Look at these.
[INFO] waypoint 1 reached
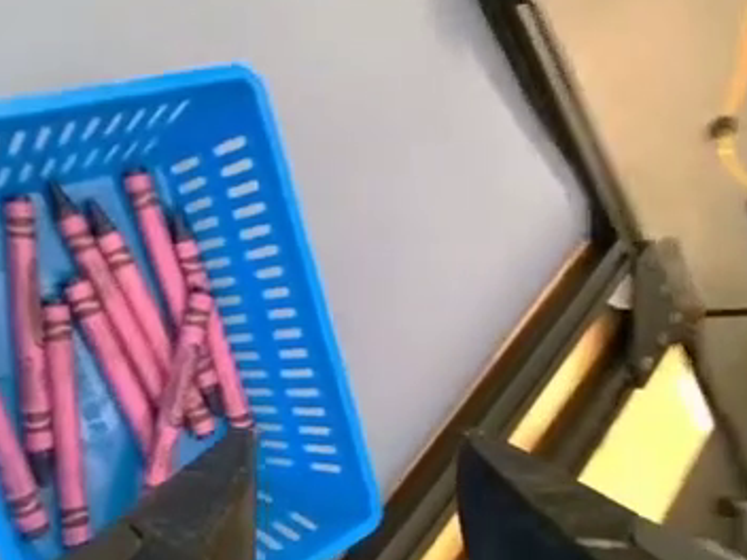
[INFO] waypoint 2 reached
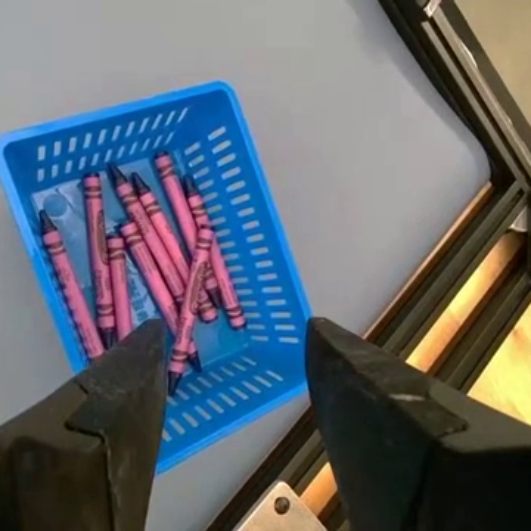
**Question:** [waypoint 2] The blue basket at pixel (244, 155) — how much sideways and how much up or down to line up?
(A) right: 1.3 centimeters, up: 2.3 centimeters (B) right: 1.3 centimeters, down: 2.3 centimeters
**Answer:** A

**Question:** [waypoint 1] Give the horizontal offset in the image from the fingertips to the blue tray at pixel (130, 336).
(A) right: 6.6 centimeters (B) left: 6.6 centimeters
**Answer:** B

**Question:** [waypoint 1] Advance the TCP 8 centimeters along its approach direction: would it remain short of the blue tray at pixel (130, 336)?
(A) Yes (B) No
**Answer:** A

